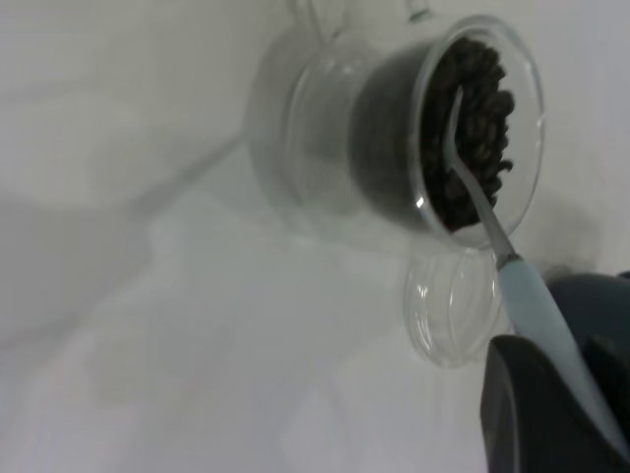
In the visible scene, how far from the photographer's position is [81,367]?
21.4cm

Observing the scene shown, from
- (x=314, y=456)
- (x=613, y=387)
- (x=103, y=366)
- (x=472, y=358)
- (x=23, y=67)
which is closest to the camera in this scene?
(x=613, y=387)

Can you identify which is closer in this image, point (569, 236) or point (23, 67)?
point (23, 67)

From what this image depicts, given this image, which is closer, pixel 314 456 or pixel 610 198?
pixel 314 456

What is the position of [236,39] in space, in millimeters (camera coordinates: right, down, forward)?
(-34, -83, 246)

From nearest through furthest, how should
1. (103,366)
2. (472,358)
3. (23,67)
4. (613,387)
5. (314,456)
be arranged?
(613,387) → (23,67) → (103,366) → (314,456) → (472,358)

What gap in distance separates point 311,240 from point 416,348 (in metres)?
0.105

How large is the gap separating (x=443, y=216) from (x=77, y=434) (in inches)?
6.10

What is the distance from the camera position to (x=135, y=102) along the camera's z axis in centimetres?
21.9

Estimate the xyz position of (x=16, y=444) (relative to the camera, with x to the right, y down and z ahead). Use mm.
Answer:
(-101, 66, 201)

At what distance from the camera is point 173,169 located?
23.1 cm

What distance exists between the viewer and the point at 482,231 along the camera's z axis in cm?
24.4

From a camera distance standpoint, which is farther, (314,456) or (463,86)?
(314,456)

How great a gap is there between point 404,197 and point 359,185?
28 millimetres

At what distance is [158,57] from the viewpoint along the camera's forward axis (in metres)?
0.224

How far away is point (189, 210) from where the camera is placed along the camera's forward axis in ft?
0.778

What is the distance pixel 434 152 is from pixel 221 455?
0.154 metres

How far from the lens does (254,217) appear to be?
0.259 m

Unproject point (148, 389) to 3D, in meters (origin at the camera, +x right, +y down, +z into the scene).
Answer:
(-0.066, 0.056, 0.232)

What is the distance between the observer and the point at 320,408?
29.7 centimetres

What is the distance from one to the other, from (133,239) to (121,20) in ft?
0.254

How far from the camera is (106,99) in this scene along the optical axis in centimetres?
21.2

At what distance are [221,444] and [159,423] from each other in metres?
0.034
